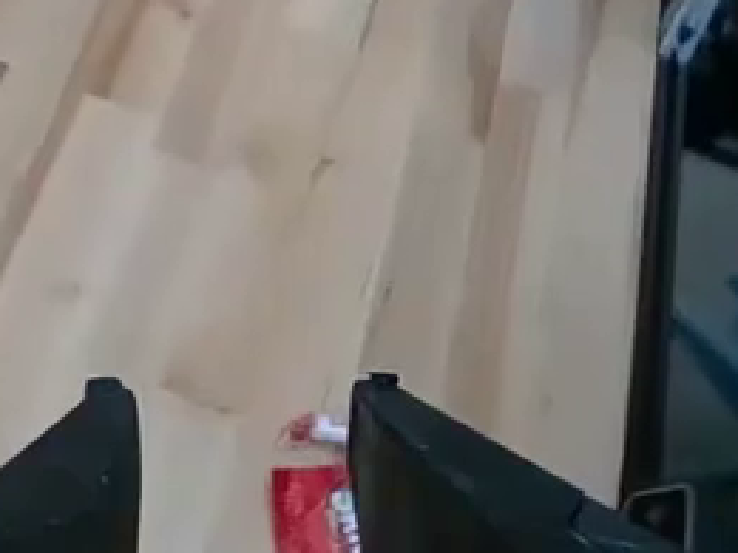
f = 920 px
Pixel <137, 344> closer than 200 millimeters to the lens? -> No.
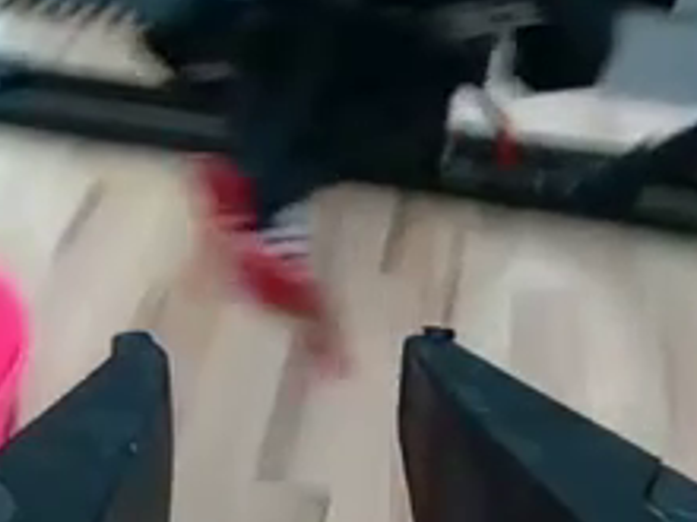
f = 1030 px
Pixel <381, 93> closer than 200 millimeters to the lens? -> No.
